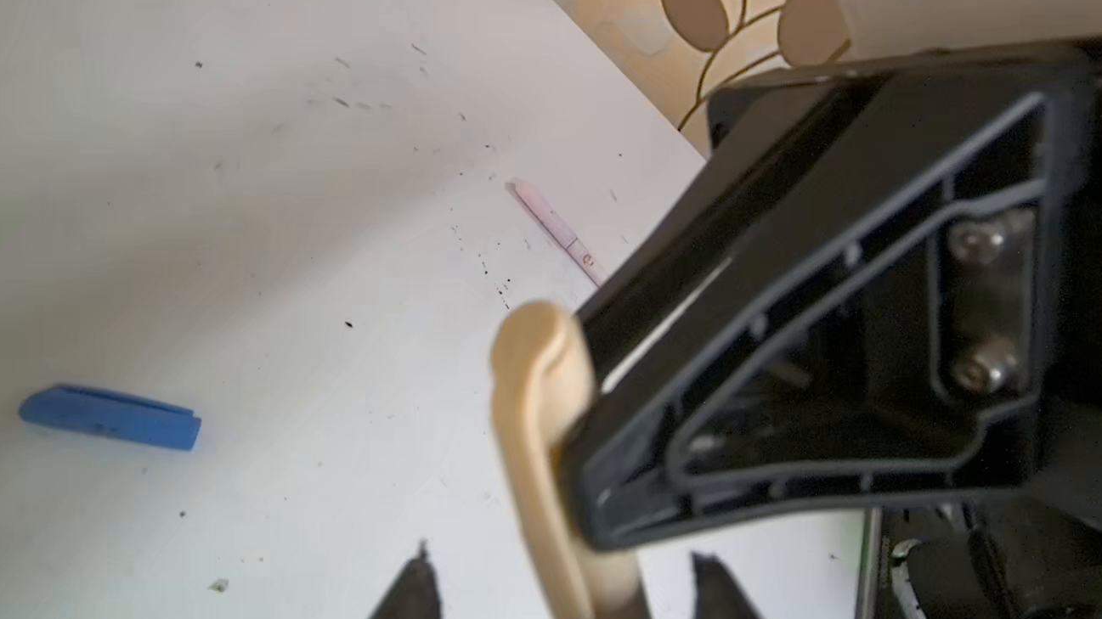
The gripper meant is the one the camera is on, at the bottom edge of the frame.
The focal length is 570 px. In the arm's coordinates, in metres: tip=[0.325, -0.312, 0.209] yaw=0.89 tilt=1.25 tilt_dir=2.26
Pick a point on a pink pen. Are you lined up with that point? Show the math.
Pink pen: at (554, 222)
Going straight down, the gripper lands at: (563, 598)
Error right in the image ≈ 0.092 m
Error up in the image ≈ 0.284 m
Image right, in the arm's axes = (cos(yaw), sin(yaw)) = (cos(0.89), sin(0.89)) = (0.629, 0.777)
Image up, in the arm's axes = (-sin(yaw), cos(yaw)) = (-0.777, 0.629)
Move = error right × image right + error up × image up = 0.092 × (0.629, 0.777) + 0.284 × (-0.777, 0.629) = (-0.163, 0.250) m
New position = tip + move = (0.325, -0.312) + (-0.163, 0.250) = (0.162, -0.062) m
Distance to move = √((-0.163)² + 0.250²) = 0.298 m
Lined up (within 0.02 m)? 0.298 ≥ 0.02, so no
